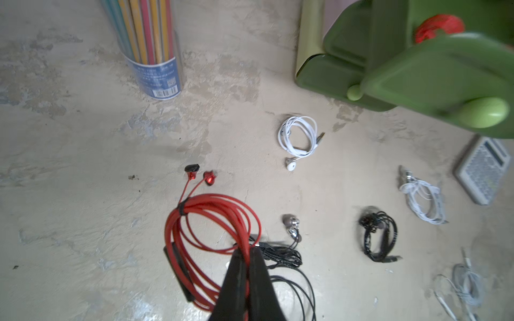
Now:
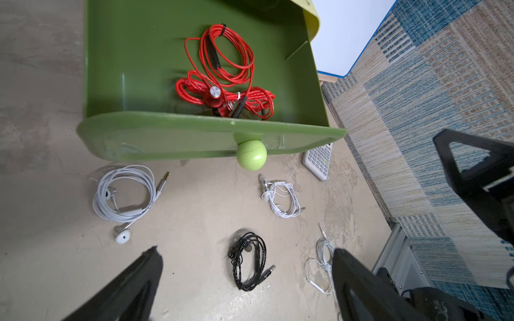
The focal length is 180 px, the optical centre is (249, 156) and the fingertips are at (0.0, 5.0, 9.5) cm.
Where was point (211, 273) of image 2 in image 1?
[343, 228]
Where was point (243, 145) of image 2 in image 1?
[480, 100]
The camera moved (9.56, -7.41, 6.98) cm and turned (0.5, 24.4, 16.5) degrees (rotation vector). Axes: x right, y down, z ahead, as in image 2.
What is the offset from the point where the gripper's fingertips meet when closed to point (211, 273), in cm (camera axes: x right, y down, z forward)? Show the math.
In image 1: (343, 228)
Lens distortion: small
With the camera's turn undone = (343, 228) rotated by (-0.5, -24.4, -16.5) degrees = (274, 205)
Parallax in y = 205 - 273 = -68 px
Pixels from centre = 205 - 156 = 49 px
Depth = (focal length * move down - pixels from centre * move ahead) / parallax = (180 * (-7.41) - 49 * 6.98) / (-68) = (-1333.8 - 342.02) / (-68) = -1675.82 / (-68) = 24.6 cm
Right of the camera ~ -5.1 cm
Down from the camera ~ 15.1 cm
From the fingertips = (right, down, depth) - fingertips = (-5.1, 15.1, 24.6) - (0.0, 5.0, 9.5) = (-5.1, 10.1, 15.1) cm
Is that point where the fingertips would close? no
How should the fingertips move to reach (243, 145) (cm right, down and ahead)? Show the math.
In image 1: (480, 100)
Lens distortion: small
With the camera's turn undone = (480, 100) rotated by (-0.5, -24.4, -16.5) degrees = (328, 82)
Parallax in x = 328 - 243 = 85 px
Pixels from centre = 328 - 249 = 79 px
Depth = (focal length * move right - pixels from centre * move ahead) / parallax = (180 * 9.56 - 79 * 6.98) / 85 = (1720.8 - 551.42) / 85 = 1169.38 / 85 = 13.8 cm
Right of the camera = (x - centre x) * depth / focal length = (243 - 249) * 13.8 / 180 = -0.5 cm
Down from the camera = (y - centre y) * depth / focal length = (145 - 156) * 13.8 / 180 = -0.8 cm
From the fingertips = (right, down, depth) - fingertips = (-0.5, -0.8, 13.8) - (0.0, 5.0, 9.5) = (-0.5, -5.8, 4.3) cm
Is that point where the fingertips would close? no
